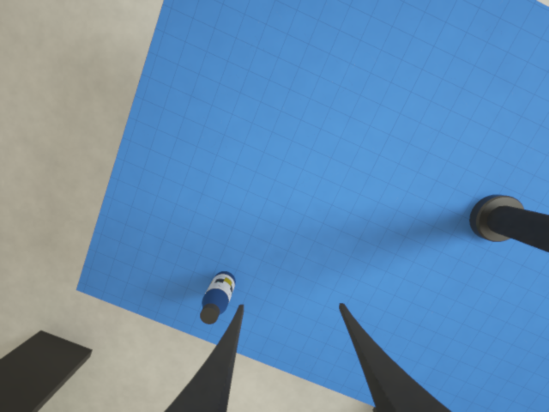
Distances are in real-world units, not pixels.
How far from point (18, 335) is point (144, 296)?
1.666m

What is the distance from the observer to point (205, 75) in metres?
0.451

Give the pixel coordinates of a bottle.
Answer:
[217,297]

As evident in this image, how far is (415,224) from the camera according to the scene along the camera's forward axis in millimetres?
491

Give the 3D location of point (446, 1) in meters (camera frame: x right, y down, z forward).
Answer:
(0.289, -0.344, 0.421)

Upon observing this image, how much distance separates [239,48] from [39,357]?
1.842 meters

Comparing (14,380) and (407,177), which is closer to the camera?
(407,177)

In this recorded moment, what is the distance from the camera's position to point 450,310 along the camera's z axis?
1.716 ft

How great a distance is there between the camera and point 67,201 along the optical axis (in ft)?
4.357

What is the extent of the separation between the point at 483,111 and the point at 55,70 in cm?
169.5

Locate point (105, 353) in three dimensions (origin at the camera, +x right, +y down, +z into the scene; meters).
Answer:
(-1.011, 0.878, 1.493)

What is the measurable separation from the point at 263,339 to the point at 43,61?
1.610 meters

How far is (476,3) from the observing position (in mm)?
420

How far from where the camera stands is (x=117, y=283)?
529 millimetres

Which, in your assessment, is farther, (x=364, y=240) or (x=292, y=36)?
(x=364, y=240)

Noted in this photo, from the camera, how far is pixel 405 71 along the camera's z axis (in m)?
0.442

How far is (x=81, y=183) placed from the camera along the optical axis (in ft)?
4.293

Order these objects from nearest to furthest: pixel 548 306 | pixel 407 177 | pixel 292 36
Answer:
pixel 292 36
pixel 407 177
pixel 548 306
